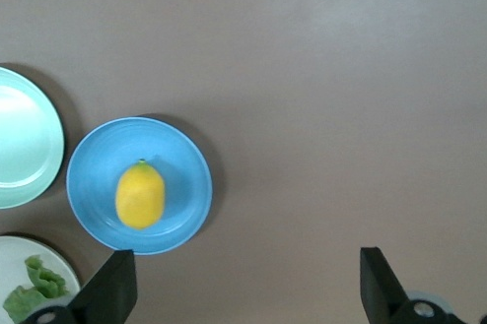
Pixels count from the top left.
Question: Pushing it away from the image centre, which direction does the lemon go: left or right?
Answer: Left

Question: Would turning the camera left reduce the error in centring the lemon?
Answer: Yes

